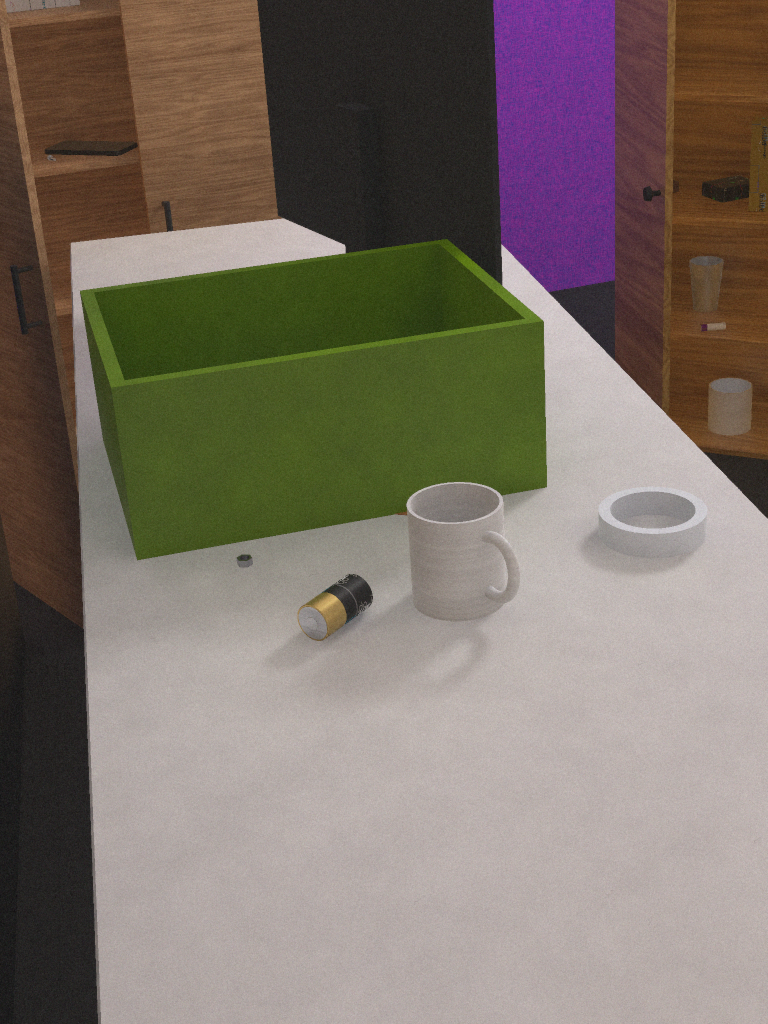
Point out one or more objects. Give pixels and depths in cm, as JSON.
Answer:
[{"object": "mug", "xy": [460, 552], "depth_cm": 126.1}, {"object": "battery", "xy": [334, 607], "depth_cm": 126.8}]

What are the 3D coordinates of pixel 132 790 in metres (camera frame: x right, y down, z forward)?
(-0.179, 0.198, 1.105)

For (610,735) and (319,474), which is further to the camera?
(319,474)

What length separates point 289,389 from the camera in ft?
4.587

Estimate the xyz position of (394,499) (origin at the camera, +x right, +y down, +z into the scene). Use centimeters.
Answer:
(1.0, -1.2, 147.2)

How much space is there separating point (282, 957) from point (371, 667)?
1.087 ft

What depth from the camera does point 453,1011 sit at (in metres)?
0.890

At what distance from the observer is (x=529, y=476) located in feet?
4.924

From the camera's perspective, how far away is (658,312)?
9.526 ft

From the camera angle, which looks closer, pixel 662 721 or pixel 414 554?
pixel 662 721

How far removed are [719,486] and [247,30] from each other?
151.8 cm

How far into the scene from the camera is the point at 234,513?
1.434 m

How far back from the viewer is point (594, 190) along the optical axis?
418.8 cm

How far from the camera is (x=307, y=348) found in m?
1.695

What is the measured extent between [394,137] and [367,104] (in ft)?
0.215

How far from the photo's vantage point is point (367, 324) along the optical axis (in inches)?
66.99

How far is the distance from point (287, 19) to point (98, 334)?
26.03 inches
